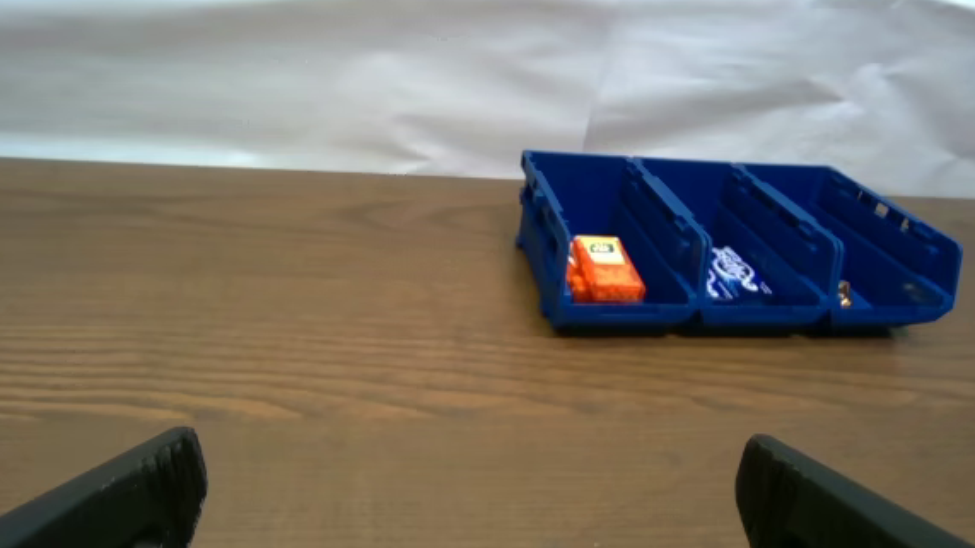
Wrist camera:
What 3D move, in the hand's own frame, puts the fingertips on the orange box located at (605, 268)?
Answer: Right: 0.085 m, down: 0.105 m, forward: 0.283 m.
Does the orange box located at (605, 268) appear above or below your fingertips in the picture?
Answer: Above.
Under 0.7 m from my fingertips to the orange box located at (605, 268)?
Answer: Yes.
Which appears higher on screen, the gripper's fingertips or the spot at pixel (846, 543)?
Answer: The gripper's fingertips.
